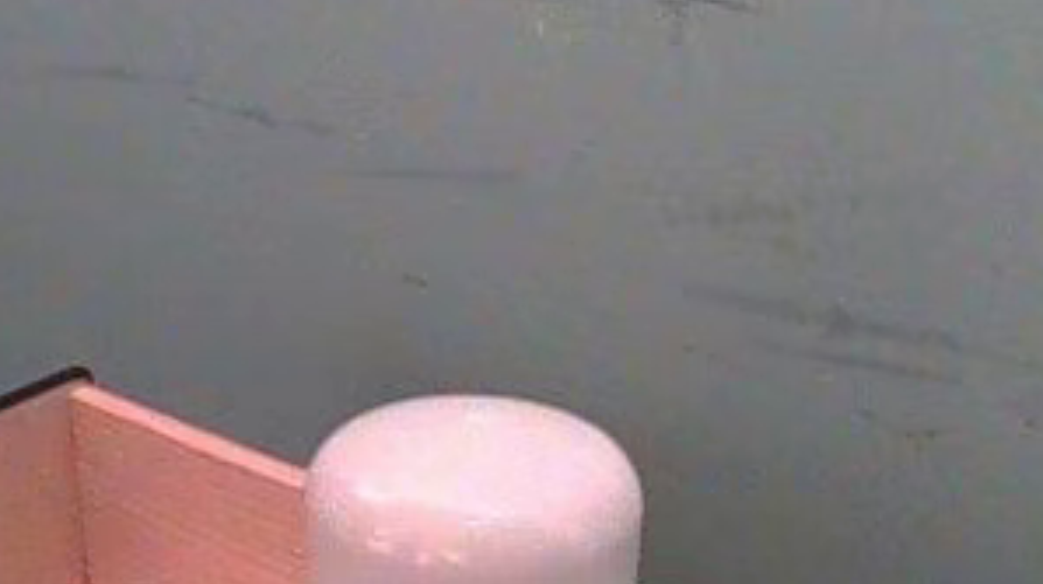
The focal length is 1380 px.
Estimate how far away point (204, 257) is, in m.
0.395
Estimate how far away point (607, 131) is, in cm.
29.9
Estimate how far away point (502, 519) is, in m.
0.120
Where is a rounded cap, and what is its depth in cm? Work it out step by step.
Location: (477, 522)
Endpoints: (311, 570), (636, 576)
Apparent span = sqrt((636 - 311)^2 + (576 - 570)^2) = 325 px
Physical span: about 3.0 cm
Distance = focal length * physical span / apparent span = 1380 * 3.0 / 325 = 12.7 cm
